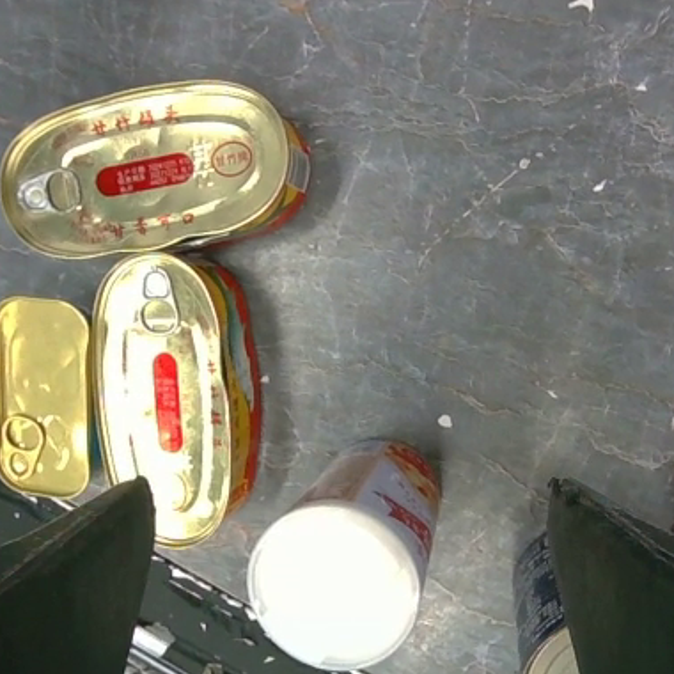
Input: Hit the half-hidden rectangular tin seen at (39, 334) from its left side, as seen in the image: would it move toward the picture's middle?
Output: Yes
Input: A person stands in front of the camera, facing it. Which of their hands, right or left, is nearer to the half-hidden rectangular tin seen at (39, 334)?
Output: Right
